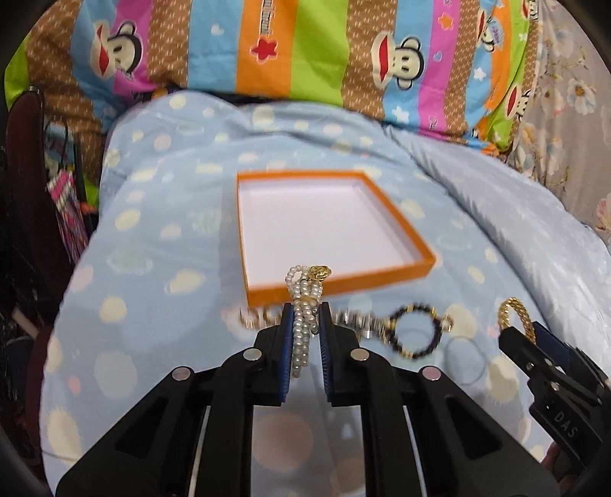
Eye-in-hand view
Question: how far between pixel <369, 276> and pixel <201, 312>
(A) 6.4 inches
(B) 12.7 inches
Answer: A

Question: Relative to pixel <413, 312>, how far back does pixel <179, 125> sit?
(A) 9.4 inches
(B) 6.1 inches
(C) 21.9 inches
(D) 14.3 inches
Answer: A

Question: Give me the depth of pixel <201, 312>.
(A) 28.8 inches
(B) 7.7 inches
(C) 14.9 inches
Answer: B

